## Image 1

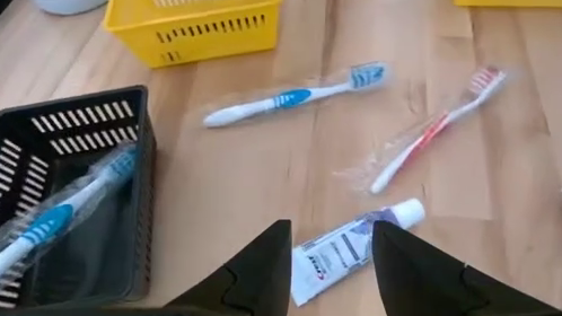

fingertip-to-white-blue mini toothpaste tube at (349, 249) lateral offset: 0.02 m to the right
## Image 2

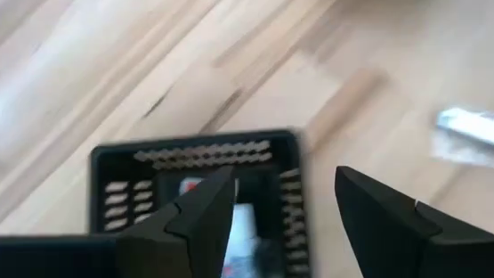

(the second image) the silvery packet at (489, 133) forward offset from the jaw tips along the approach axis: 0.07 m
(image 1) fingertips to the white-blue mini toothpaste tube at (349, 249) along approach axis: 0.10 m
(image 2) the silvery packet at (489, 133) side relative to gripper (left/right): right
